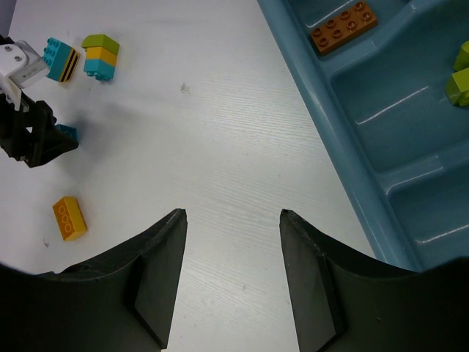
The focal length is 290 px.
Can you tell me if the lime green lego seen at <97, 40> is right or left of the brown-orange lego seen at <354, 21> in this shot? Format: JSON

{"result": "left"}

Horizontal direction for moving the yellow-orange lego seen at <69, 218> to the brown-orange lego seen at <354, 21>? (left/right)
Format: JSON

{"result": "right"}

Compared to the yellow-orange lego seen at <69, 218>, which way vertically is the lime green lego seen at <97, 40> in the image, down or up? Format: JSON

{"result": "up"}

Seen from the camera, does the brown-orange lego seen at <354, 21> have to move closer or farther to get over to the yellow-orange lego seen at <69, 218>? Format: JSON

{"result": "farther"}

